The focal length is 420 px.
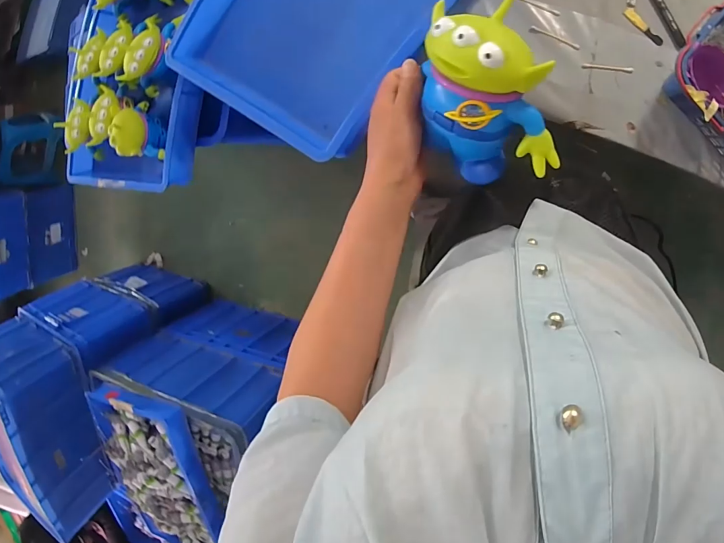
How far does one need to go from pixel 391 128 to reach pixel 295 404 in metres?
0.241

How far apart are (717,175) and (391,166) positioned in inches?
18.01

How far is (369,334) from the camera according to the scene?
351 mm

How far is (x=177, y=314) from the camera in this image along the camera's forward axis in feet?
4.705

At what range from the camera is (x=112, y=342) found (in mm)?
1176

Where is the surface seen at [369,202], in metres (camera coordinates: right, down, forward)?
(0.006, -0.058, 0.349)

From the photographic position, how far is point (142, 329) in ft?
4.254

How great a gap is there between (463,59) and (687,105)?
387 mm

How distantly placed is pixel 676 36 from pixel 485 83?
0.395 meters

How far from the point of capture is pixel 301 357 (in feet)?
1.142

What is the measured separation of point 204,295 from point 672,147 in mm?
1554

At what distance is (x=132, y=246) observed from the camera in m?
1.807

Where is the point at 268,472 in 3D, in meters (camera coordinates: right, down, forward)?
(-0.067, 0.127, 0.245)

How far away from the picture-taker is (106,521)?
174.9cm

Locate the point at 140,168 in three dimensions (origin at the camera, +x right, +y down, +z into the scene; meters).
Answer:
(-0.452, -0.208, 0.726)

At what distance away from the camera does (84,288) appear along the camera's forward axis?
1380 millimetres

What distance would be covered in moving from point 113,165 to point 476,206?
2.595 feet

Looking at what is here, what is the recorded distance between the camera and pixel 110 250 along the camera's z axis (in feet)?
6.226
